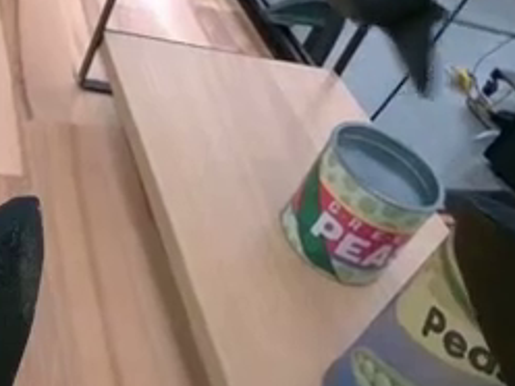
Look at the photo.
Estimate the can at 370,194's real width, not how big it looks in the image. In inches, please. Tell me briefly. The true width of the can at 370,194 is 2.2 in.
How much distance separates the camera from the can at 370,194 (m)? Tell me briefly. From the lens, the can at 370,194 is about 0.313 m away.
